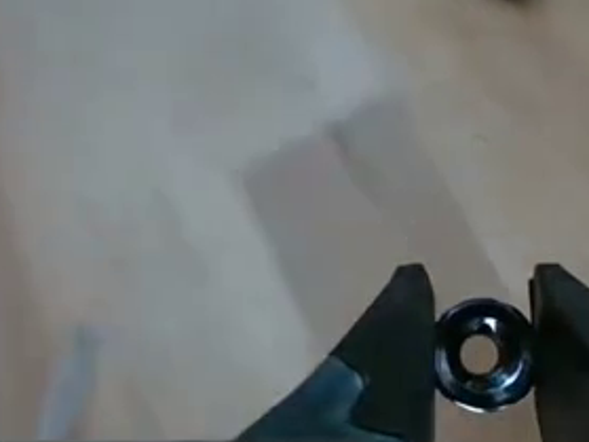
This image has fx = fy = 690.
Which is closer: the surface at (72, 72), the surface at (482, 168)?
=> The surface at (482, 168).
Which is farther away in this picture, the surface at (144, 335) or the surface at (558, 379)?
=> The surface at (144, 335).
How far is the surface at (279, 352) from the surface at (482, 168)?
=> 0.062 metres.
